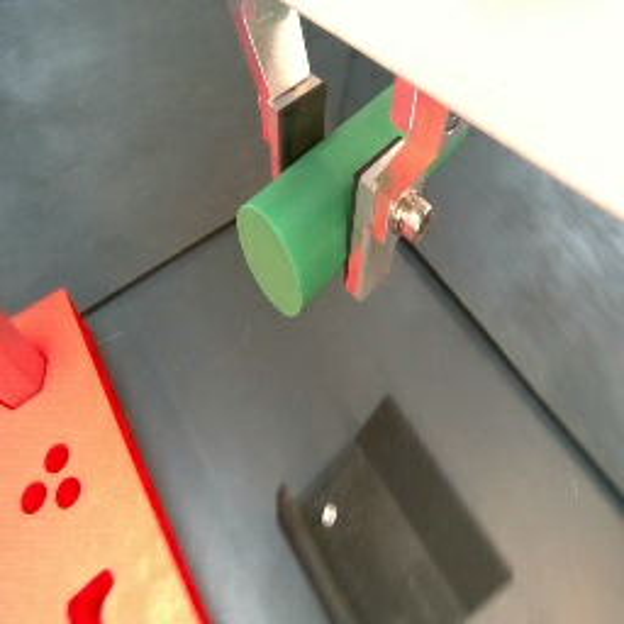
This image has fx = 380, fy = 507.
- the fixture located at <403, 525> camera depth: 28 centimetres
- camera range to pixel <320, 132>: 15 centimetres
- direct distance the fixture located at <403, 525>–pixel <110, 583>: 20 centimetres
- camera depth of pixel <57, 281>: 32 centimetres
